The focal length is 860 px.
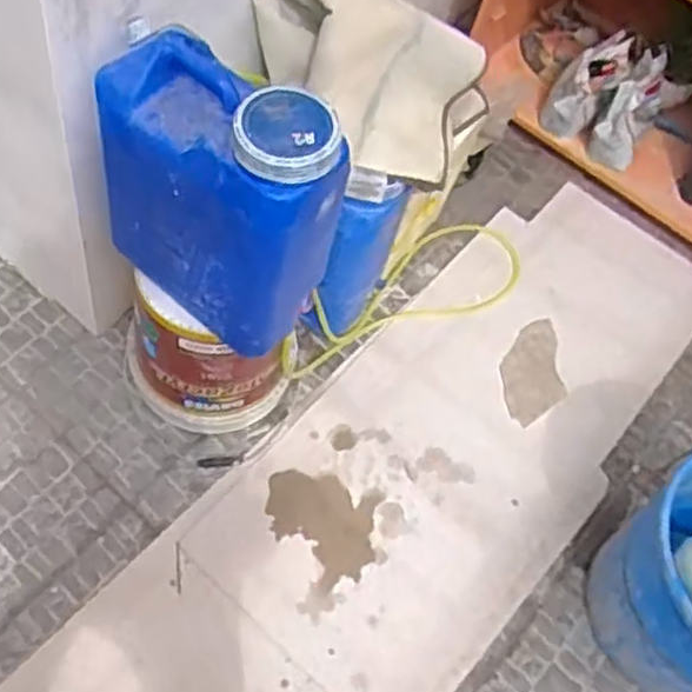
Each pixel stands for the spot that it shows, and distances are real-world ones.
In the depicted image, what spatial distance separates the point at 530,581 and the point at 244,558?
484 millimetres

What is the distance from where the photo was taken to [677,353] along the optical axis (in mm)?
1835

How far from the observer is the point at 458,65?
1.316 m

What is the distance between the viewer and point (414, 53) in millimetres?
1277

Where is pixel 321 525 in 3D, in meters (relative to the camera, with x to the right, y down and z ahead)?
(-0.048, 0.307, 1.532)

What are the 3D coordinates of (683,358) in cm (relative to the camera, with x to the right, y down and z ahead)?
(65.9, 1.8, 185.2)

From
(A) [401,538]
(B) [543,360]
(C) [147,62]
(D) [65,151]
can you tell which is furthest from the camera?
(B) [543,360]

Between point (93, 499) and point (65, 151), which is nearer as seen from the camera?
point (65, 151)

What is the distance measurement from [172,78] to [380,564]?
2.948 feet

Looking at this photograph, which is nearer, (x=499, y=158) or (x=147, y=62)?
(x=147, y=62)

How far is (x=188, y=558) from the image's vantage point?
146.8 cm

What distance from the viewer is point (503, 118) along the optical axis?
6.614 ft

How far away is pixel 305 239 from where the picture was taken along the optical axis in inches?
42.12

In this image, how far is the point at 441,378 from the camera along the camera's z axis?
171.1 cm

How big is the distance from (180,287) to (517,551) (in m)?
0.777

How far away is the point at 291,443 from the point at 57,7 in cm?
89.7

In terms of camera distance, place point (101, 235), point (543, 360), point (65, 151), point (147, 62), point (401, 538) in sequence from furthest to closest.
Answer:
point (543, 360)
point (401, 538)
point (101, 235)
point (65, 151)
point (147, 62)

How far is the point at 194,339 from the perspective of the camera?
4.318 feet

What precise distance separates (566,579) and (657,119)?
3.276ft

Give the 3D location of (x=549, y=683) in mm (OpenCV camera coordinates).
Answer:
(312, 532, 1492)

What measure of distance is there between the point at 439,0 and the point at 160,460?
122.4cm

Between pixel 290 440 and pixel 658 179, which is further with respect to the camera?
pixel 658 179

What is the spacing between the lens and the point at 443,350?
174.5 cm
